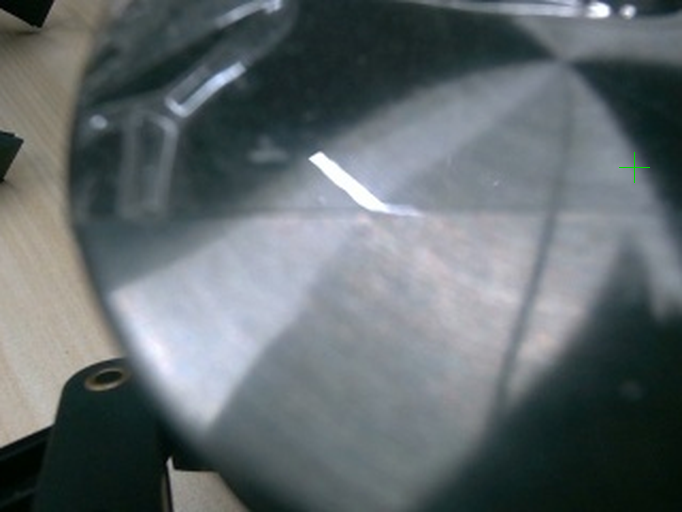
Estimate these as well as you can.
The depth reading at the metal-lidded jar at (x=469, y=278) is 19 cm.
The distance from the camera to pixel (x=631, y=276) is 19 cm.
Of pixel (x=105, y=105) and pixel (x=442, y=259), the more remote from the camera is pixel (x=105, y=105).
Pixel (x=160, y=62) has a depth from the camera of 25 cm.
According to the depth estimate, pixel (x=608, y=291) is 19 cm from the camera.
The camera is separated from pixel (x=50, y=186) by 22 cm.
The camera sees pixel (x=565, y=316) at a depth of 18 cm.
